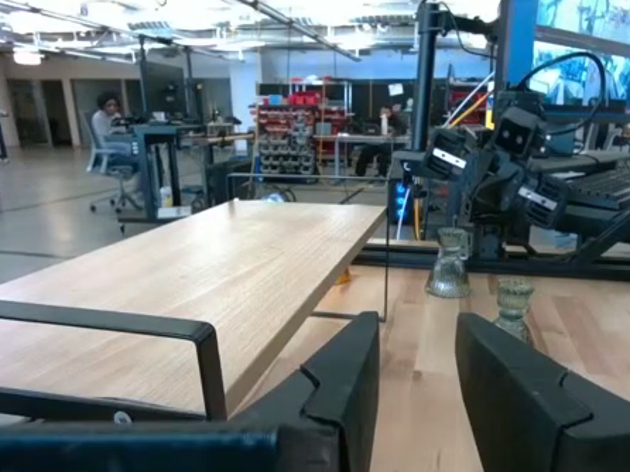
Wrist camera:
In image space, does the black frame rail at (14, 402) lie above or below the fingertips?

The black frame rail at (14, 402) appears below the fingertips in the frame.

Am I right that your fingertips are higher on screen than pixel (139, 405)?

Yes.

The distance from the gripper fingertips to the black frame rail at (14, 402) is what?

The gap between the jaw tips and the black frame rail at (14, 402) is about 17.4 cm.

